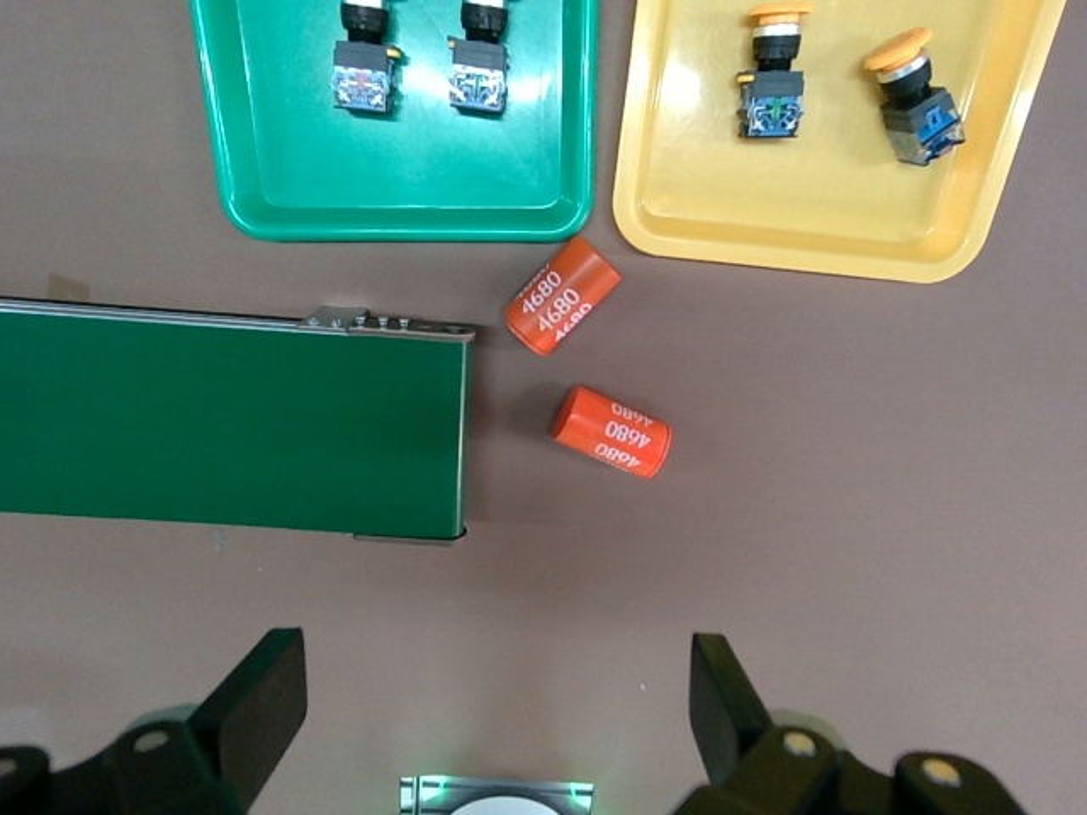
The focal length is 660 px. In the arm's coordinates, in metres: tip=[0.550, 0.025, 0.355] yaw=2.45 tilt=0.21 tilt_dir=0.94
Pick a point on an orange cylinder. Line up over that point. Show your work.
Orange cylinder: at (602, 428)
Where the gripper would land: (522, 337)
Offset right in the picture ≈ 0.058 m
Offset up in the picture ≈ -0.062 m
Picture right, in the arm's axes = (cos(yaw), sin(yaw)) = (cos(2.45), sin(2.45)) = (-0.770, 0.638)
Picture up, in the arm's axes = (-sin(yaw), cos(yaw)) = (-0.638, -0.770)
Move = offset right × picture right + offset up × picture up = 0.058 × (-0.770, 0.638) + (-0.062) × (-0.638, -0.770) = (-0.005, 0.085) m
Target = tip + move = (0.550, 0.025) + (-0.005, 0.085) = (0.545, 0.110) m
Length of the move = √((-0.005)² + 0.085²) = 0.085 m
Lined up before moving (within 0.02 m)? 0.085 ≥ 0.02, so no
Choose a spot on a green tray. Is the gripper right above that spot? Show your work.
Green tray: at (308, 170)
Where the gripper would land: (522, 337)
Offset right in the picture ≈ -0.148 m
Offset up in the picture ≈ 0.124 m
Picture right, in the arm's axes = (cos(yaw), sin(yaw)) = (cos(2.45), sin(2.45)) = (-0.770, 0.638)
Picture up, in the arm's axes = (-sin(yaw), cos(yaw)) = (-0.638, -0.770)
Move = offset right × picture right + offset up × picture up = -0.148 × (-0.770, 0.638) + 0.124 × (-0.638, -0.770) = (0.035, -0.190) m
Target = tip + move = (0.550, 0.025) + (0.035, -0.190) = (0.585, -0.165) m
Length of the move = √(0.035² + (-0.190)²) = 0.193 m
Lined up (within 0.02 m)? 0.193 ≥ 0.02, so no
